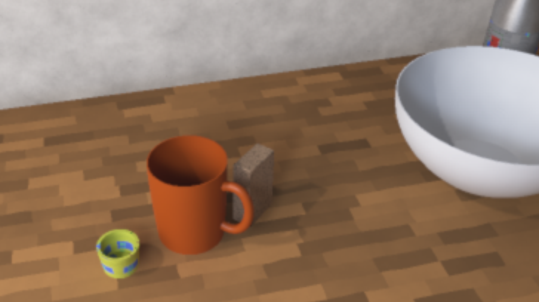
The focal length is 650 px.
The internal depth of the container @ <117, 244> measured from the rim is 0.026 meters.
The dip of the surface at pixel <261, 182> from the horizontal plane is 90°.
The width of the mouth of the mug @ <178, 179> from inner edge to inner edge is 0.076 meters.
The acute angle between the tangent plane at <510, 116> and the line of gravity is 43°.
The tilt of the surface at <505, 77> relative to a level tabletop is 68°.
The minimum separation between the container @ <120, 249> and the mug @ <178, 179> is 0.026 meters.
